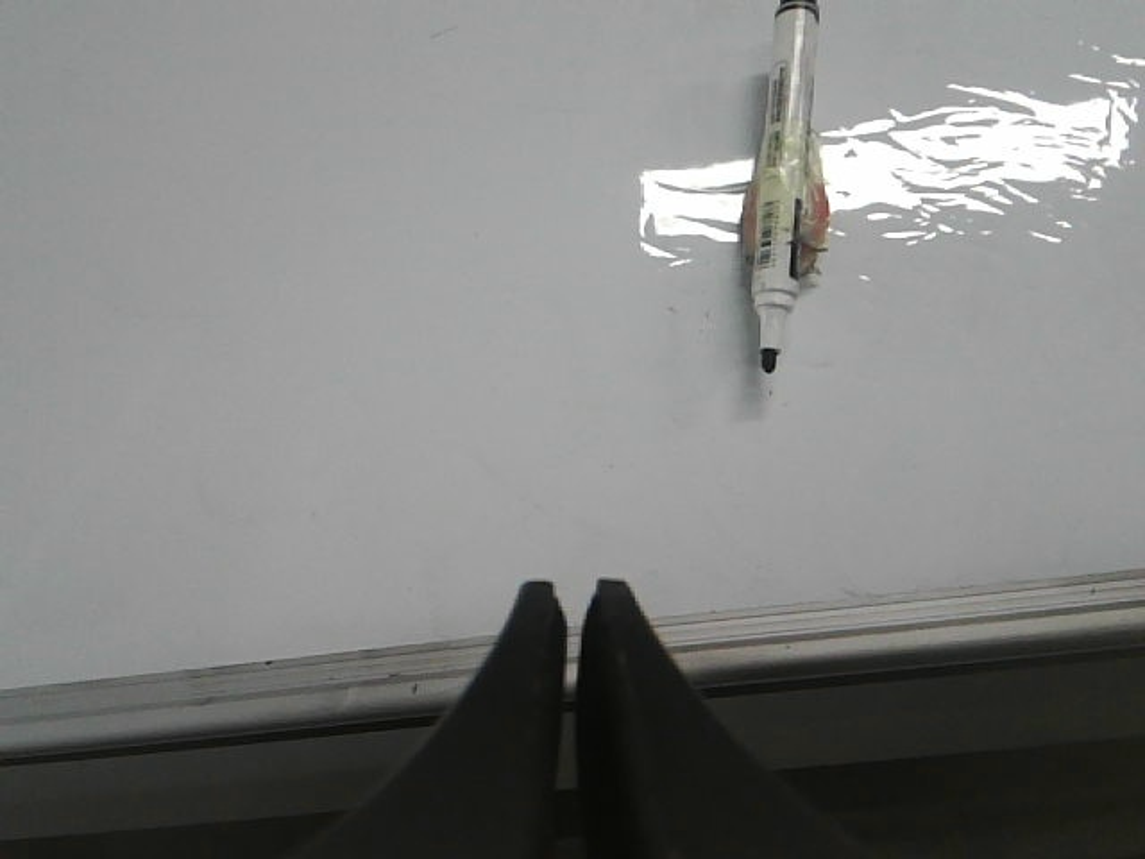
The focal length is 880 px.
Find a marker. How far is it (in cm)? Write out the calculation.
Location: (780, 188)
Edge pixels: (754, 184), (807, 186)
Span in the image = √((807 − 754)² + (186 − 184)²) = 53 px
Physical span ≈ 1.8 cm
Distance = focal length × physical span ÷ span in the image = 880 × 1.8 ÷ 53 = 29.9 cm
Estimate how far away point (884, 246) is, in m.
0.311
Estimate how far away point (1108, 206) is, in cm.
30.9
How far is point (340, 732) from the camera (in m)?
0.280
